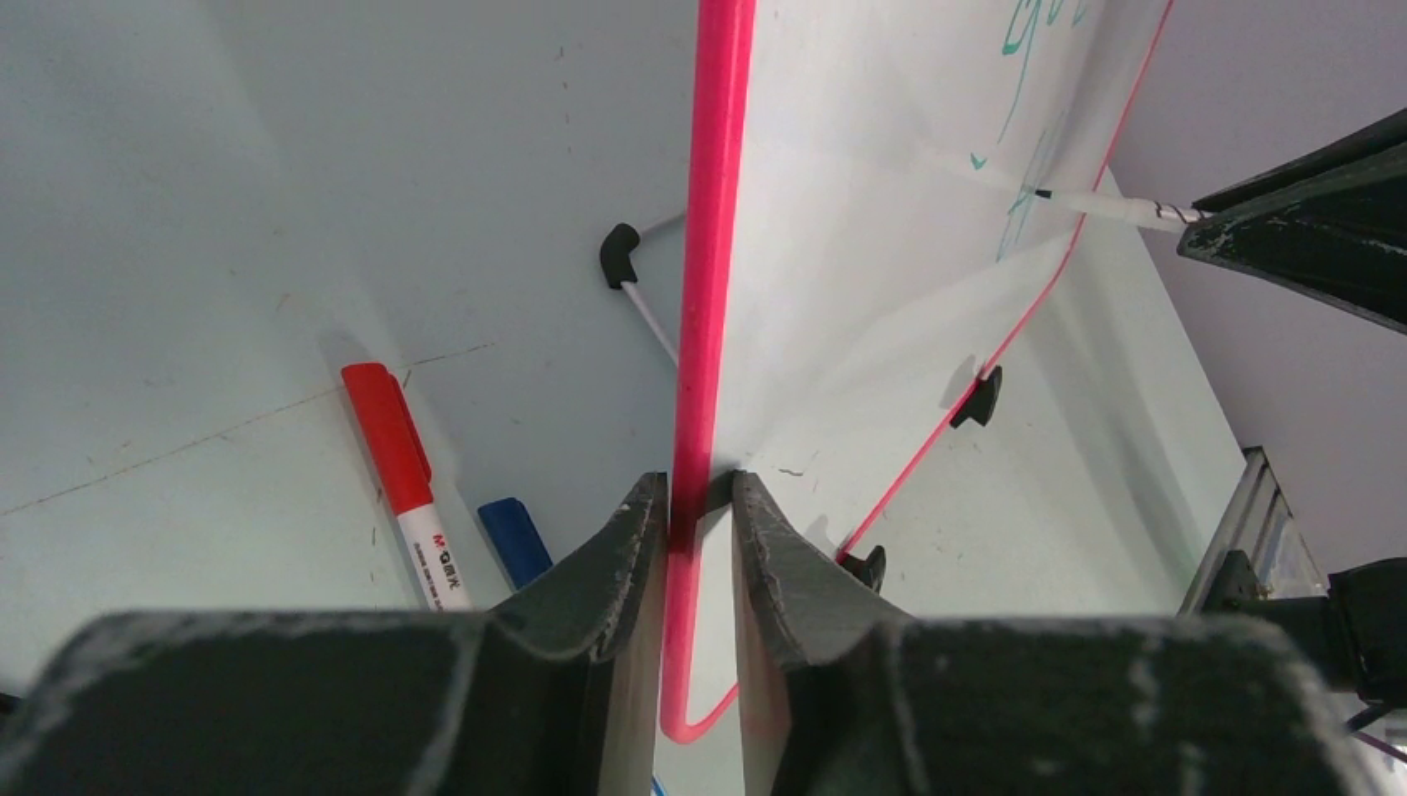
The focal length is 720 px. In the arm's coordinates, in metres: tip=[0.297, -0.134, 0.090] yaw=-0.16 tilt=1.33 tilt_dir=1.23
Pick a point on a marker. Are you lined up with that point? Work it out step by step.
Marker: pixel (374, 388)
Going straight down, the gripper lands at: (528, 555)
Error right in the picture ≈ -0.053 m
Error up in the picture ≈ 0.037 m
Picture right, in the arm's axes = (cos(yaw), sin(yaw)) = (cos(-0.16), sin(-0.16)) = (0.987, -0.159)
Picture up, in the arm's axes = (-sin(yaw), cos(yaw)) = (0.159, 0.987)
Move = error right · picture right + error up · picture up = -0.053 · (0.987, -0.159) + 0.037 · (0.159, 0.987) = (-0.046, 0.045) m
Target = tip + move = (0.297, -0.134) + (-0.046, 0.045) = (0.251, -0.089) m
Length of the move = √((-0.046)² + 0.045²) = 0.064 m
Lined up (within 0.02 m)? 0.064 ≥ 0.02, so no
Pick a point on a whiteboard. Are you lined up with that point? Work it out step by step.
Whiteboard: pixel (891, 115)
Going straight down, the gripper lands at: (528, 555)
Error right in the picture ≈ 0.008 m
Error up in the picture ≈ 0.064 m
Picture right, in the arm's axes = (cos(yaw), sin(yaw)) = (cos(-0.16), sin(-0.16)) = (0.987, -0.159)
Picture up, in the arm's axes = (-sin(yaw), cos(yaw)) = (0.159, 0.987)
Move = error right · picture right + error up · picture up = 0.008 · (0.987, -0.159) + 0.064 · (0.159, 0.987) = (0.018, 0.062) m
Target = tip + move = (0.297, -0.134) + (0.018, 0.062) = (0.315, -0.072) m
Length of the move = √(0.018² + 0.062²) = 0.065 m
Lined up (within 0.02 m)? 0.065 ≥ 0.02, so no
